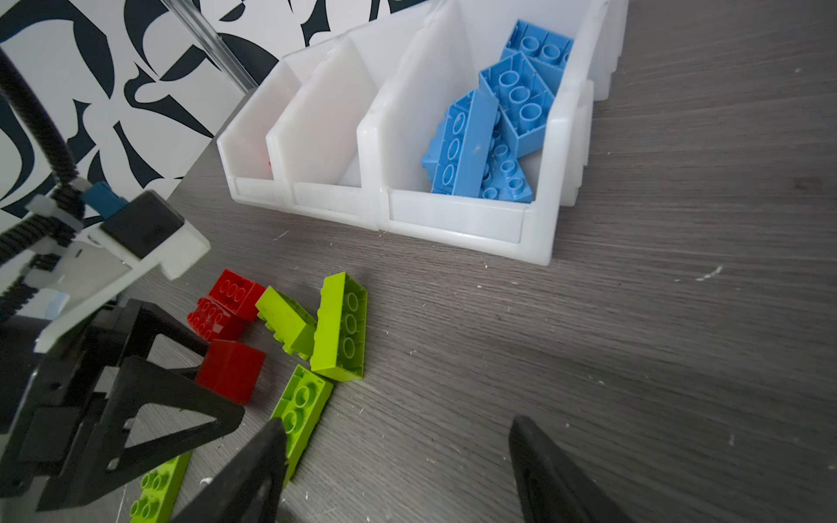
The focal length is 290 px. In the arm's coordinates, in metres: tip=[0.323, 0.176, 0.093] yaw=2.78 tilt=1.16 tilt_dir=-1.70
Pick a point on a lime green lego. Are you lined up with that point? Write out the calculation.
Lime green lego: at (341, 314)
Where the gripper would land if lowered vertically: (469, 454)
Offset right in the image ≈ -0.065 m
Offset up in the image ≈ 0.074 m
Image right, in the arm's axes = (cos(yaw), sin(yaw)) = (cos(2.78), sin(2.78)) = (-0.935, 0.354)
Image up, in the arm's axes = (-sin(yaw), cos(yaw)) = (-0.354, -0.935)
Move = offset right × image right + offset up × image up = -0.065 × (-0.935, 0.354) + 0.074 × (-0.354, -0.935) = (0.035, -0.092) m
Target = tip + move = (0.323, 0.176) + (0.035, -0.092) = (0.358, 0.084) m
Length of the move = √(0.035² + (-0.092)²) = 0.098 m
Lined up (within 0.02 m)? 0.098 ≥ 0.02, so no
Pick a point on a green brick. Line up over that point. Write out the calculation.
Green brick: at (306, 393)
Where the gripper would land if lowered vertically: (469, 454)
Offset right in the image ≈ -0.108 m
Offset up in the image ≈ 0.038 m
Image right, in the arm's axes = (cos(yaw), sin(yaw)) = (cos(2.78), sin(2.78)) = (-0.935, 0.354)
Image up, in the arm's axes = (-sin(yaw), cos(yaw)) = (-0.354, -0.935)
Move = offset right × image right + offset up × image up = -0.108 × (-0.935, 0.354) + 0.038 × (-0.354, -0.935) = (0.088, -0.074) m
Target = tip + move = (0.323, 0.176) + (0.088, -0.074) = (0.411, 0.102) m
Length of the move = √(0.088² + (-0.074)²) = 0.115 m
Lined up to begin with (within 0.02 m)? 0.115 ≥ 0.02, so no
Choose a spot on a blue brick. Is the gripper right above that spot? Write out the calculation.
Blue brick: at (512, 80)
Where the gripper would land if lowered vertically: (469, 454)
Offset right in the image ≈ 0.076 m
Offset up in the image ≈ 0.202 m
Image right, in the arm's axes = (cos(yaw), sin(yaw)) = (cos(2.78), sin(2.78)) = (-0.935, 0.354)
Image up, in the arm's axes = (-sin(yaw), cos(yaw)) = (-0.354, -0.935)
Move = offset right × image right + offset up × image up = 0.076 × (-0.935, 0.354) + 0.202 × (-0.354, -0.935) = (-0.143, -0.162) m
Target = tip + move = (0.323, 0.176) + (-0.143, -0.162) = (0.180, 0.014) m
Length of the move = √((-0.143)² + (-0.162)²) = 0.216 m
Lined up (within 0.02 m)? 0.216 ≥ 0.02, so no
